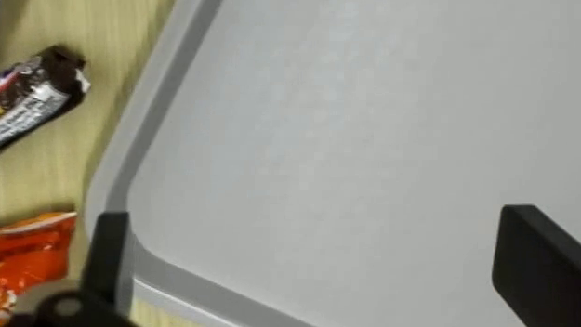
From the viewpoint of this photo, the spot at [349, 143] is 356 millimetres away.
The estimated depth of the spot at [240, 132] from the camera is 348 millimetres.
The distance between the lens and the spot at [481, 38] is 340 millimetres.
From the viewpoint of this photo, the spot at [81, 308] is 107 millimetres away.
